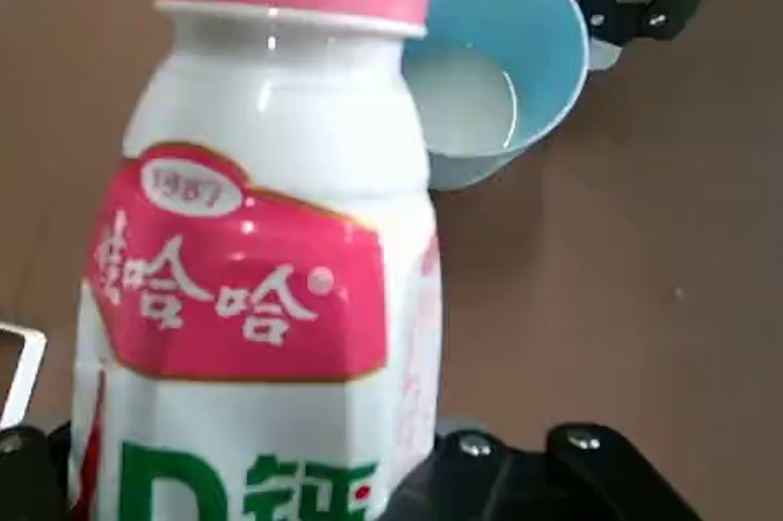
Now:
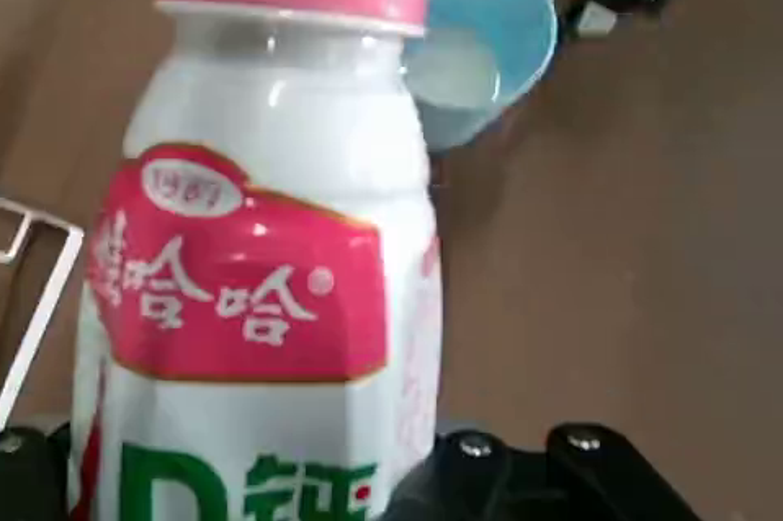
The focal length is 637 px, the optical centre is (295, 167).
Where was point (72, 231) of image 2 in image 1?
[29, 337]
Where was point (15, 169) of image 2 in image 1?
out of view
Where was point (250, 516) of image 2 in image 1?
moved
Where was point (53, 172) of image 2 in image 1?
[4, 271]
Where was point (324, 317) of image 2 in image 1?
moved
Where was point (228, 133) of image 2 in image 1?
moved
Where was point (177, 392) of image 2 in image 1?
moved
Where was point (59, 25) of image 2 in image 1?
out of view
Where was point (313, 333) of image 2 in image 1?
moved
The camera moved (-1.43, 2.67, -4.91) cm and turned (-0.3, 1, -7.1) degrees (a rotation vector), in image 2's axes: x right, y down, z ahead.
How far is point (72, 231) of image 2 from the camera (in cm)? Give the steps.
Same point in image 1: (29, 337)
Lens distortion: small
With the camera's turn undone = (29, 337) rotated by (0.3, -1, 7.1) degrees = (-3, 300)
Shift in x = -3 - 72 = -75 px
Pixels from centre = -3 - 295 = -298 px
Depth = (focal length * move right - pixels from centre * move ahead) / shift = (637 * (-1.43) - (-298) * (-4.91)) / (-75) = (-910.91 - 1463.18) / (-75) = -2374.09 / (-75) = 31.7 cm
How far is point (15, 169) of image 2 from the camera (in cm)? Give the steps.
Same point in image 1: out of view, so can't triangulate
Depth by eye ~ 33.9 cm
